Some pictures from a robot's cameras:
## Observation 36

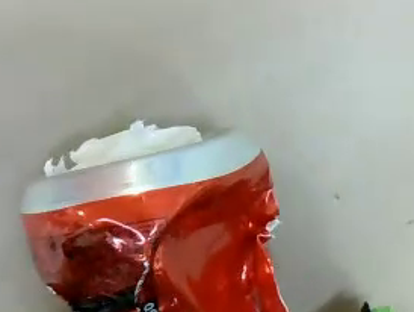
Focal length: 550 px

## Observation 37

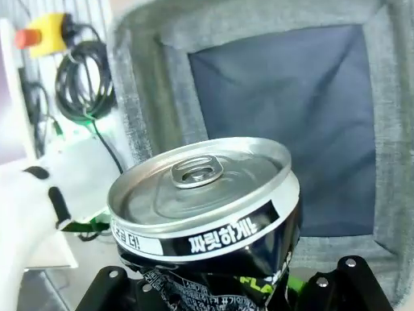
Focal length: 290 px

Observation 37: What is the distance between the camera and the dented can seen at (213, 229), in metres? 0.080 m
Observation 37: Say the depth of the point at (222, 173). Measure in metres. 0.103 m
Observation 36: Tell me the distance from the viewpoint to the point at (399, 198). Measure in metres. 0.147 m
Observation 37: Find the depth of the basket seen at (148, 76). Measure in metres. 0.249 m
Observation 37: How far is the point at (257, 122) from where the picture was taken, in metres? 0.267 m
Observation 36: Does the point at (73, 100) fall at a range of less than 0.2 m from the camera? yes
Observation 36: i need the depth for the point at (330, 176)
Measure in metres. 0.144 m
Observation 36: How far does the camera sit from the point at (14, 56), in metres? 0.134 m
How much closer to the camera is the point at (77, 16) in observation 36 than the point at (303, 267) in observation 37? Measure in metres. 0.146 m
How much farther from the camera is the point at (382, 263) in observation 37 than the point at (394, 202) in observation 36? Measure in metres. 0.086 m
